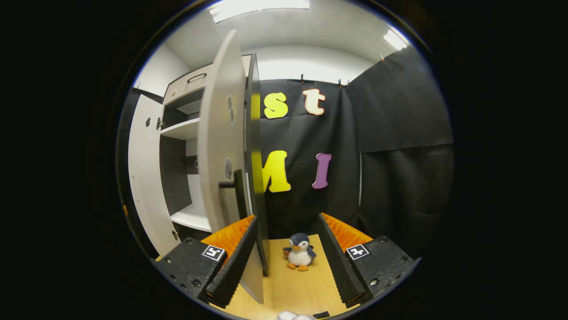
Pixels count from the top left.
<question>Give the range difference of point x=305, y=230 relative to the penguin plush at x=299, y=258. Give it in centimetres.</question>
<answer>47.6 cm</answer>
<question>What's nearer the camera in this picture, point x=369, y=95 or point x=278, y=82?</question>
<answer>Point x=369, y=95</answer>
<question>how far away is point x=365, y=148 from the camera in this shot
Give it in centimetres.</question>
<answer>82.4 cm</answer>
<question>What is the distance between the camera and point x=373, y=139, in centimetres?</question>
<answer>72.4 cm</answer>
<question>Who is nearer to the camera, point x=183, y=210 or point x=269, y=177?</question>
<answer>Point x=183, y=210</answer>
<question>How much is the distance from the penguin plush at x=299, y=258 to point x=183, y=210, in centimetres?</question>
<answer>68.9 cm</answer>
